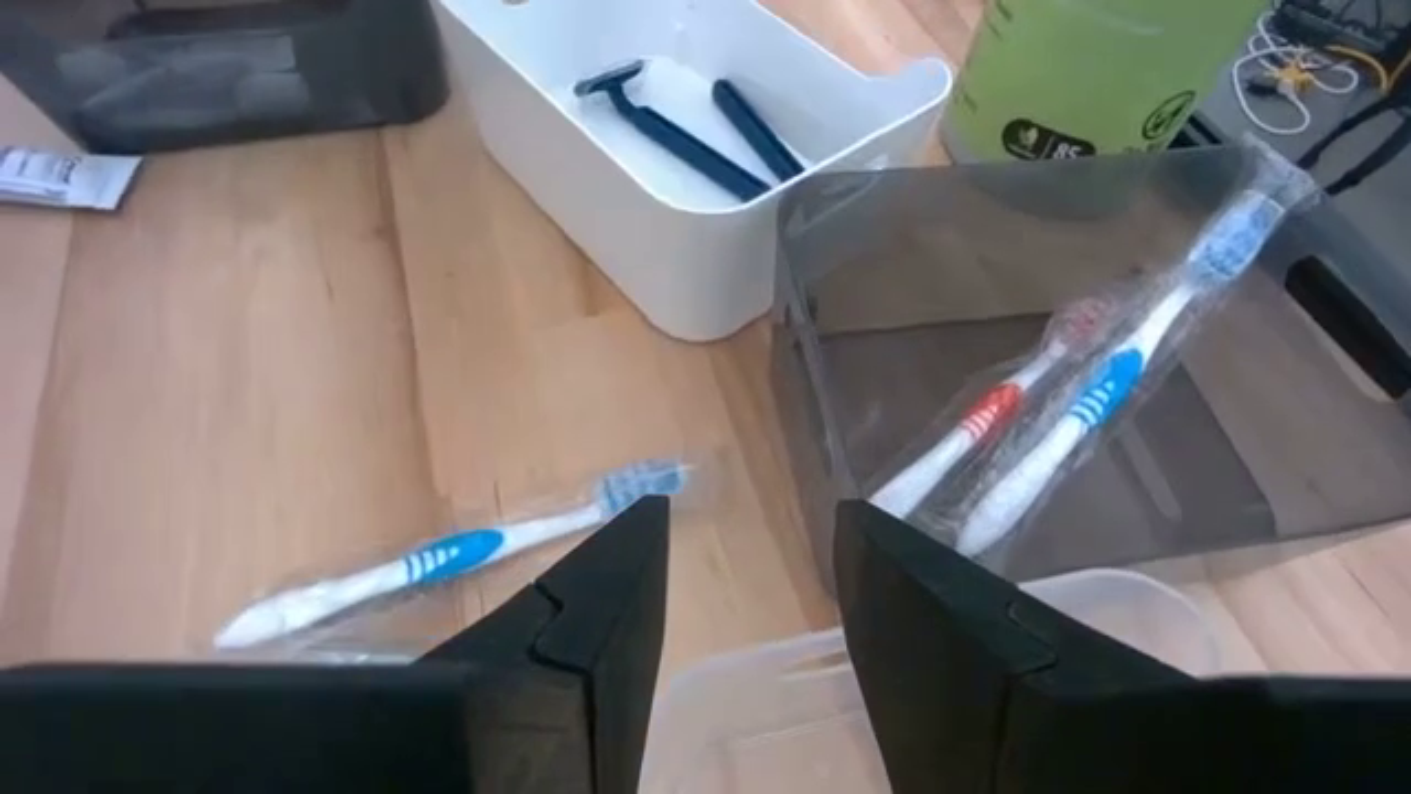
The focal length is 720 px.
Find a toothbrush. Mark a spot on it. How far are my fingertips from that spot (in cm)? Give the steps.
Where the fingertips would meet: pixel (770, 522), depth ≈ 10.9 cm
Toothbrush: pixel (468, 550), depth ≈ 23.9 cm
Ahead = object depth − fingertip depth = 23.9 − 10.9 = 13.0 cm
Right of the fingertips ≈ -8.9 cm
Down from the fingertips ≈ 3.2 cm
Straight-line distance = √(ahead² + right² + down²) = √(13.0² + (-8.9)² + 3.2²) = 16.1 cm
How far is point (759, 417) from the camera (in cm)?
28.1
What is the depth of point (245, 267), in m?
0.310
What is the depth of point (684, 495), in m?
0.263
